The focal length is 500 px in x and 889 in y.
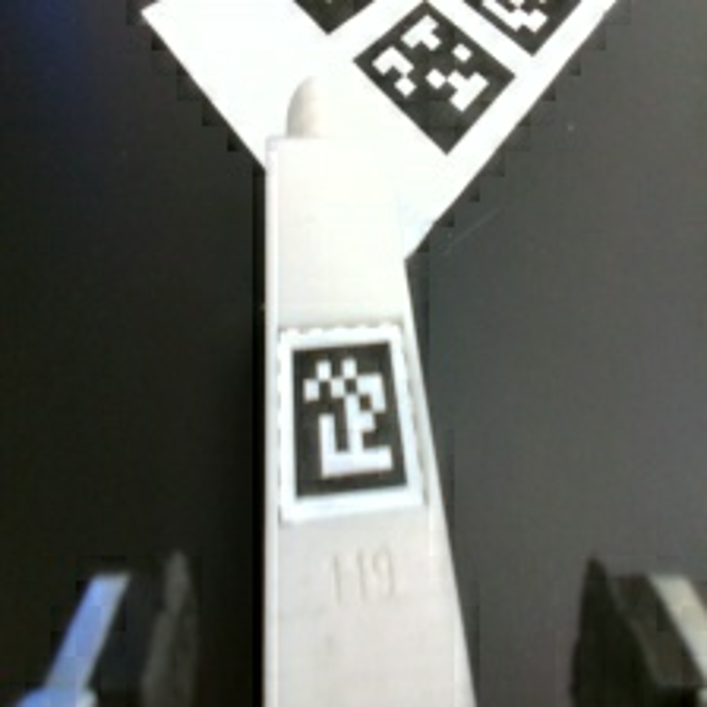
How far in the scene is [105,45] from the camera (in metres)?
0.196

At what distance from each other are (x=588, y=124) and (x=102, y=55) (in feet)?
0.620

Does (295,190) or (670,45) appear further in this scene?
(670,45)

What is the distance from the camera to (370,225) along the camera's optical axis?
0.114 m

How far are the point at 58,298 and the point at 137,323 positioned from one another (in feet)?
0.078

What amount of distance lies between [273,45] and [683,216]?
0.518ft

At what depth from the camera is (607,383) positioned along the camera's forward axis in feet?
0.465

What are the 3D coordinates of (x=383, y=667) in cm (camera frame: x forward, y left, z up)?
(7.3, -0.4, -2.6)

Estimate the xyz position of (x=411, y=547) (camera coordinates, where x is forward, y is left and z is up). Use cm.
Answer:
(8.2, -0.9, -1.8)

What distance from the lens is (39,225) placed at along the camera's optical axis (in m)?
0.153

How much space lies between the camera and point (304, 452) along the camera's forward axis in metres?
0.088

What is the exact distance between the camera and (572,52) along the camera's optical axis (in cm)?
21.7

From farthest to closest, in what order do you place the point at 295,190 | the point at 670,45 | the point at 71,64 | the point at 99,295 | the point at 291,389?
the point at 670,45, the point at 71,64, the point at 99,295, the point at 295,190, the point at 291,389

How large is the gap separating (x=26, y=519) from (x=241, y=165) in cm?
8.8

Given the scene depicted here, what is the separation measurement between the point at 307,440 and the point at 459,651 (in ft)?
0.107

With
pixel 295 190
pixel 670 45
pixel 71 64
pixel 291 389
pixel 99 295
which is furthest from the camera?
pixel 670 45

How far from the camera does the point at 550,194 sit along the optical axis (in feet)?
0.575

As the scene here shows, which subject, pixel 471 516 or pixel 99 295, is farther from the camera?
pixel 99 295

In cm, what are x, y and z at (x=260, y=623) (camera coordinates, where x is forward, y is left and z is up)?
(10.8, 2.1, -3.3)

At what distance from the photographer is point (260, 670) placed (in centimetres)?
10.4

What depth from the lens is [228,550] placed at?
114mm

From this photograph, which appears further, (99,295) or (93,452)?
(99,295)

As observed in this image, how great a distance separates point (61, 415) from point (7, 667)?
0.122 ft
